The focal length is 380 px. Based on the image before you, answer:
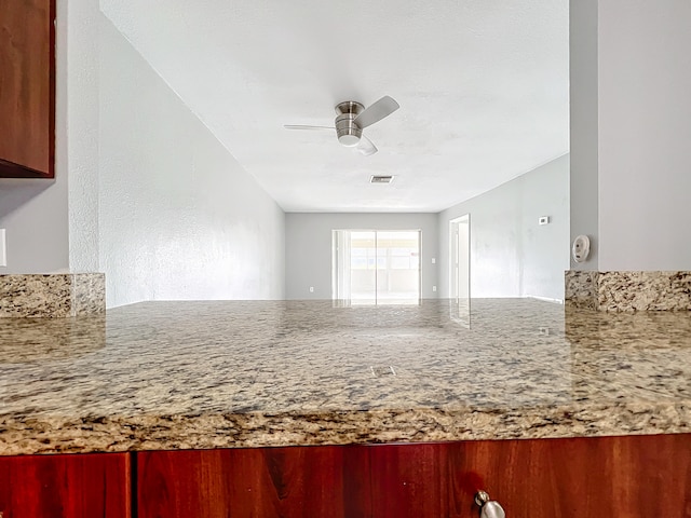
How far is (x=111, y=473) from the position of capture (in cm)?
40

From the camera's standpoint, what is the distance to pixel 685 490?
441mm

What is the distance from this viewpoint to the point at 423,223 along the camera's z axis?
29.0ft

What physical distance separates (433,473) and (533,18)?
2012 millimetres

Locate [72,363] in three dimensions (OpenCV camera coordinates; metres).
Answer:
(-0.41, 0.16, 0.58)

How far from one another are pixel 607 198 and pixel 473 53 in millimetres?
1230

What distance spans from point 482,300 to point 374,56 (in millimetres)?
1400

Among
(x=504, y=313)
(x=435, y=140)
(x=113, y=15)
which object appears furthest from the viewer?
(x=435, y=140)

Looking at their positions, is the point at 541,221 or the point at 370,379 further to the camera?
the point at 541,221

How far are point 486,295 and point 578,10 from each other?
513 cm

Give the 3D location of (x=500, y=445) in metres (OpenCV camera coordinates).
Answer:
(0.17, 0.21, 0.42)

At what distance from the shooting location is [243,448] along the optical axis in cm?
40

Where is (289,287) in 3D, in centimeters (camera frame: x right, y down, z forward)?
(-124, 64, 860)

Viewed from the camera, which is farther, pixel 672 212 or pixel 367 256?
pixel 367 256

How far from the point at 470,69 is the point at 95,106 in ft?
6.21

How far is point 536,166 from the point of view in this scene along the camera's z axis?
4562mm

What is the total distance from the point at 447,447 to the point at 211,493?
260 millimetres

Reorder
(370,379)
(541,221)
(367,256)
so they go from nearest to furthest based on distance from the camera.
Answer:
(370,379), (541,221), (367,256)

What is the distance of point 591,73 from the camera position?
1222mm

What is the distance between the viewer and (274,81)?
2307mm

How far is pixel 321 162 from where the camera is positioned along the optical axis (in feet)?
13.9

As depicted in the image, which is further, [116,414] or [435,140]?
[435,140]

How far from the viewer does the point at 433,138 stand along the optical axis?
3453mm
